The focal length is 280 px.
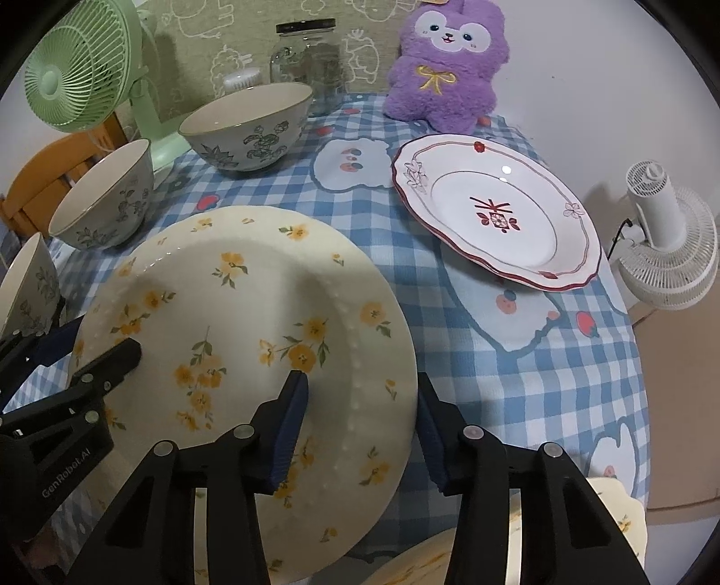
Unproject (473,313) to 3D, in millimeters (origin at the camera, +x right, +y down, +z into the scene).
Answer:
(69, 3, 156)

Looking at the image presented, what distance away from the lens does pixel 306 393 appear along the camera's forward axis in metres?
0.112

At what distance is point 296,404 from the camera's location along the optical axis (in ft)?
0.316

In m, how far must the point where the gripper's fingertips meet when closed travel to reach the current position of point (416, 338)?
0.042

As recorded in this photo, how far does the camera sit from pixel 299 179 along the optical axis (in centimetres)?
21.8

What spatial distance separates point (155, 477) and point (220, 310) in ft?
0.339

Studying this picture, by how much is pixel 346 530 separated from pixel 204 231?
16.2 cm

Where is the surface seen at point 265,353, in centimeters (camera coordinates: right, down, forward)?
(-4.6, 2.2, 13.2)

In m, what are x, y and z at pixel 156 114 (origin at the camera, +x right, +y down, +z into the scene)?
(-0.287, -0.280, 0.241)

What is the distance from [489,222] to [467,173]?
61 mm

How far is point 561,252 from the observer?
167 mm

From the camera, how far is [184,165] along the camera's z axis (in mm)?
248

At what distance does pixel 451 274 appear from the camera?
169 millimetres

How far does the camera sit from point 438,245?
182 mm

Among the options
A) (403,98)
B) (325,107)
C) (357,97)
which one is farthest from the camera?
(357,97)

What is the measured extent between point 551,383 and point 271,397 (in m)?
0.159

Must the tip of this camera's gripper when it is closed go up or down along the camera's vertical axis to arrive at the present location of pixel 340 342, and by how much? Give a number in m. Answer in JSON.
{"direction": "up", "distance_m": 0.023}

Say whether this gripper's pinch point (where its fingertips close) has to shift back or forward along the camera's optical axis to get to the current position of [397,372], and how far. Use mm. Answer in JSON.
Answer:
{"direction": "back", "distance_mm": 29}

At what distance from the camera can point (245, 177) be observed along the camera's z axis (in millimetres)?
224

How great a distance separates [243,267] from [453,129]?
11.21 inches

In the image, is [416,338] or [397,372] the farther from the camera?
[416,338]

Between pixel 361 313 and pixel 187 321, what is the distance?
103mm

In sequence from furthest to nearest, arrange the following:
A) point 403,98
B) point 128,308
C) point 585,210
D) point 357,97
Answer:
point 357,97 → point 403,98 → point 585,210 → point 128,308

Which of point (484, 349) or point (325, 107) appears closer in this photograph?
point (484, 349)

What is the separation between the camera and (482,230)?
0.184 m

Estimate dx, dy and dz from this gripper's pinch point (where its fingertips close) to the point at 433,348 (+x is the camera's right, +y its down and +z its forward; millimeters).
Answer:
(40, -15, 16)
